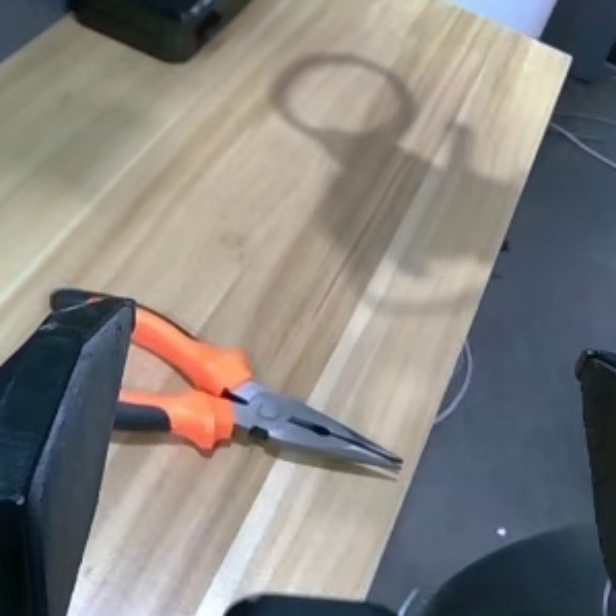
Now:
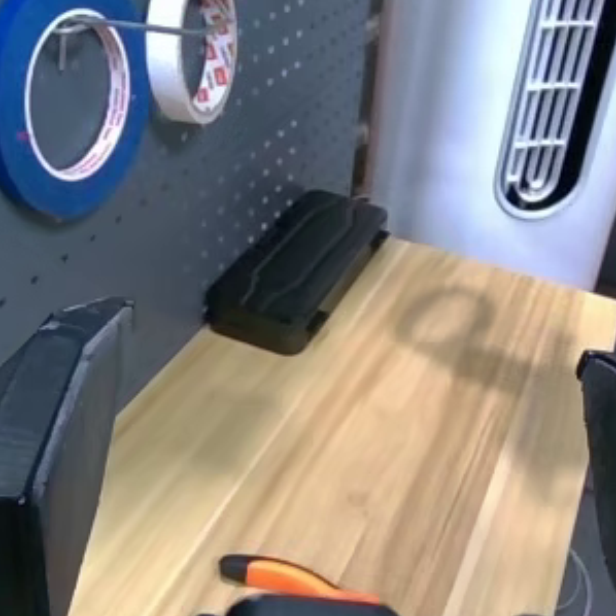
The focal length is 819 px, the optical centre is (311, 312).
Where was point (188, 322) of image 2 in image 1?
[45, 3]
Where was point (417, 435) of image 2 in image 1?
[314, 175]
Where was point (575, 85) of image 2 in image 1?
out of view
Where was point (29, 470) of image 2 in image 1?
on the gripper
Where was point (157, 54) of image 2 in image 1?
out of view
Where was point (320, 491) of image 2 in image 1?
[189, 226]
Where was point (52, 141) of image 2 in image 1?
out of view
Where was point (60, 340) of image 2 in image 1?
on the gripper
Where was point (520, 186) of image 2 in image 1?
out of view
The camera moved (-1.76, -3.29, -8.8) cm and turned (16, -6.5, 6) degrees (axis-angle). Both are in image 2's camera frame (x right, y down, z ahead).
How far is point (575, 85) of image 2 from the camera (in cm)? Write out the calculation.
Same point in image 1: out of view, so can't triangulate
Estimated depth: about 95.5 cm
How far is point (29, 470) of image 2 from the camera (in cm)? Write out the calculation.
Same point in image 1: it moves with the camera, so can't triangulate
Estimated depth: about 8.1 cm
